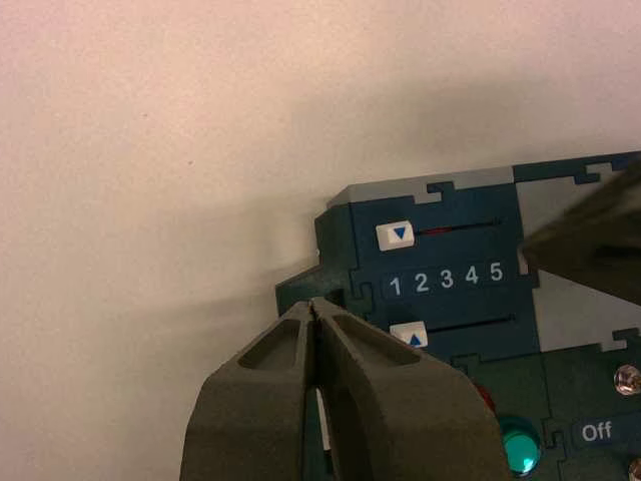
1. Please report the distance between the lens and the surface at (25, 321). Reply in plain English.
I'd estimate 306 mm.
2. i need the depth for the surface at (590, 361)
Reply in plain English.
Maybe 275 mm.
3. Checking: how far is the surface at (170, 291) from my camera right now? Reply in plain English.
323 mm, roughly.
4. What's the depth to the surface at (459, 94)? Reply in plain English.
364 mm or so.
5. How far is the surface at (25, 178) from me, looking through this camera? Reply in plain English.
About 313 mm.
